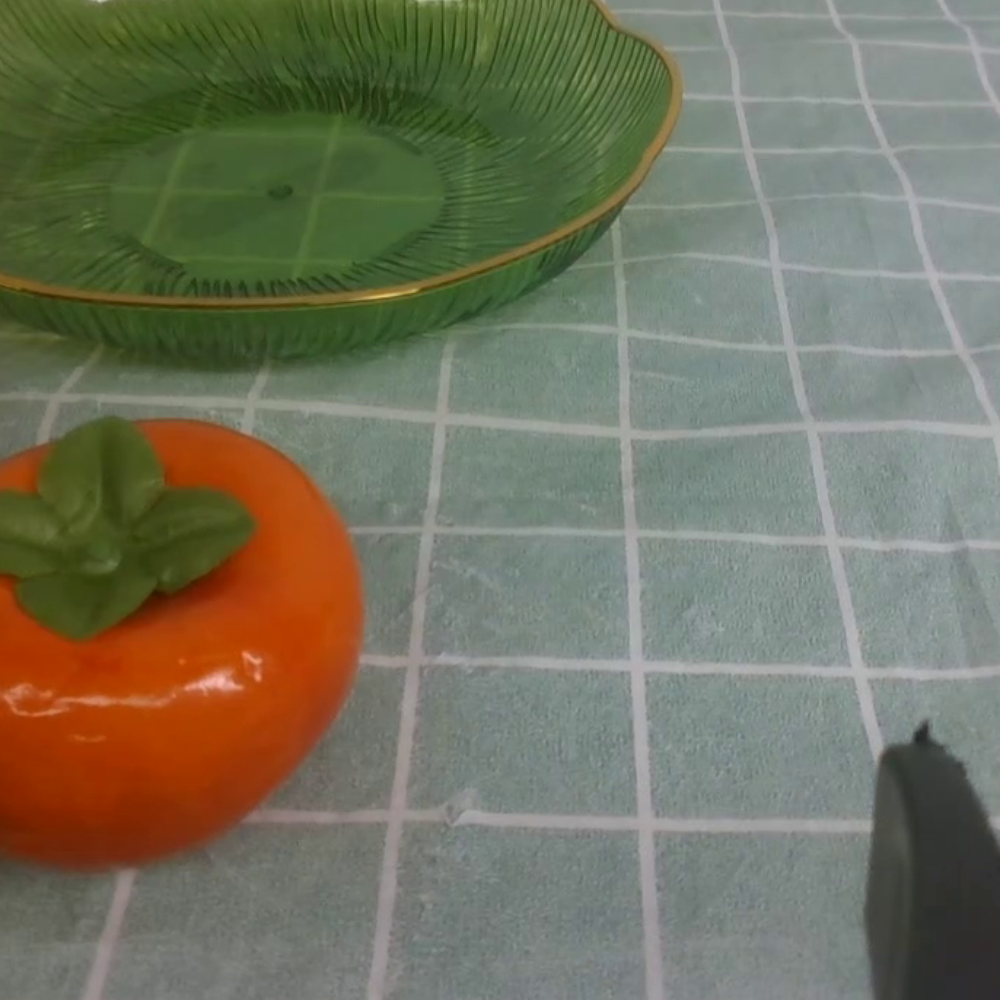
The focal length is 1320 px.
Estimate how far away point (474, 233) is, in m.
0.415
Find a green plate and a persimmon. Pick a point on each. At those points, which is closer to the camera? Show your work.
Green plate: pixel (217, 168), depth: about 44.2 cm
Persimmon: pixel (108, 639), depth: about 21.3 cm
Depths: 21.3 < 44.2
Closer to the camera: persimmon
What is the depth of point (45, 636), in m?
0.212
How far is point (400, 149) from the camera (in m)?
0.454
